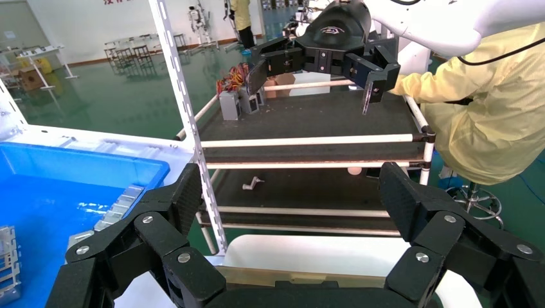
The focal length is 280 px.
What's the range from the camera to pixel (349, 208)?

Roughly 1380 mm.

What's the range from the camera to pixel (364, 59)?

Roughly 282 mm.

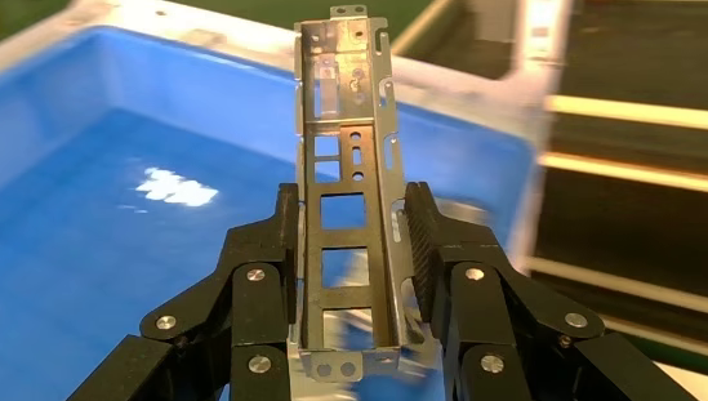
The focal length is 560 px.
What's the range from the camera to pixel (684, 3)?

Roughly 1405 mm.

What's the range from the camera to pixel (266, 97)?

Roughly 410 mm.

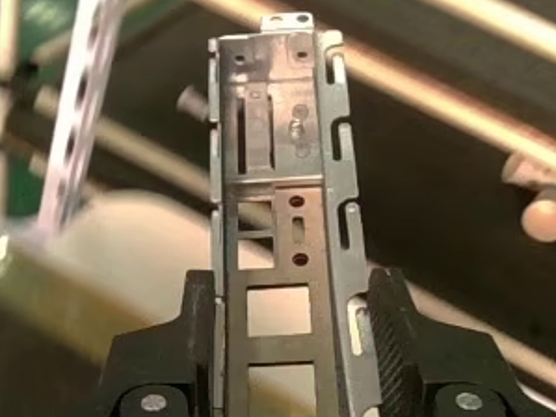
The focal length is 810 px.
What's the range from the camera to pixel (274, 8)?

Roughly 944 mm.

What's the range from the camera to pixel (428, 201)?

Roughly 1368 mm.

